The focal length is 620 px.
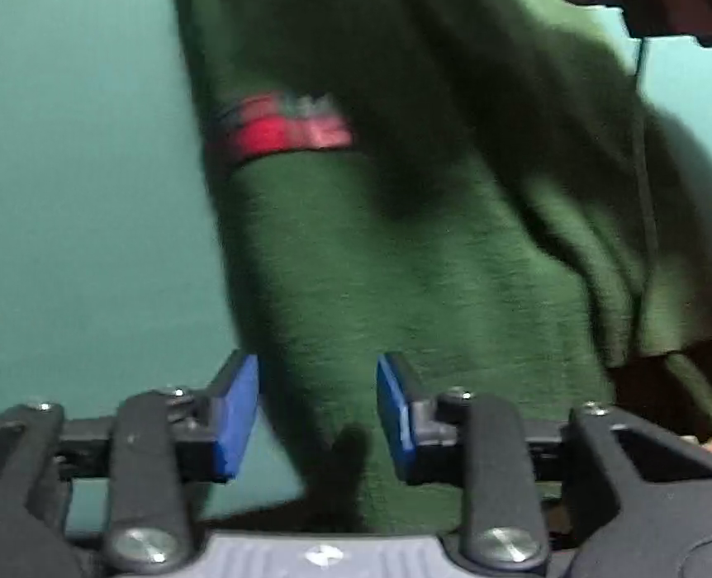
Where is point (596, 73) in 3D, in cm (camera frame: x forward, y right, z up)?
(26.9, 11.8, 10.1)

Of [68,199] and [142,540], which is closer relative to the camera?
[142,540]

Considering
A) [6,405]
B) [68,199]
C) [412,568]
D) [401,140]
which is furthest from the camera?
[401,140]

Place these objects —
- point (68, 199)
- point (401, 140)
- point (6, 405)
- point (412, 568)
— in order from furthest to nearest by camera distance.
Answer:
point (401, 140), point (68, 199), point (6, 405), point (412, 568)

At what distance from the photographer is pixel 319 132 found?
217 millimetres

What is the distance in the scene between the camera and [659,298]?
22.3cm

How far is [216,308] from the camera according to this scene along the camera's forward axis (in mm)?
195

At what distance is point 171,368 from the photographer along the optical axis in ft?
0.605

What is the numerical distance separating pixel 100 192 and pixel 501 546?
0.179 meters

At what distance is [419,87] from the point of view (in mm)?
238

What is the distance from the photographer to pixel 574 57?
0.269 m

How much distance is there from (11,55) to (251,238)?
5.00 inches

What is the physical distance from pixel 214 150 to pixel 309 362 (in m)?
0.087

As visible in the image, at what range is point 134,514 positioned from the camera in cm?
6.9

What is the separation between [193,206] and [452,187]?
3.67 inches

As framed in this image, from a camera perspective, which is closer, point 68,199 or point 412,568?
point 412,568

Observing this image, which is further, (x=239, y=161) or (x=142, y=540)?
(x=239, y=161)

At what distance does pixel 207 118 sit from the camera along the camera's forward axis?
0.219 metres

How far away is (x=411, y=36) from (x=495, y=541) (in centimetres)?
23.0

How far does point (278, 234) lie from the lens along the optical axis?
19.8 cm

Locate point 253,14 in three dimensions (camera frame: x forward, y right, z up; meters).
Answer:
(0.233, -0.042, 0.113)

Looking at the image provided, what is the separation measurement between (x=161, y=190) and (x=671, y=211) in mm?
211

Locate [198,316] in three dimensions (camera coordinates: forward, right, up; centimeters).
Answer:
(19.2, -5.0, -0.9)
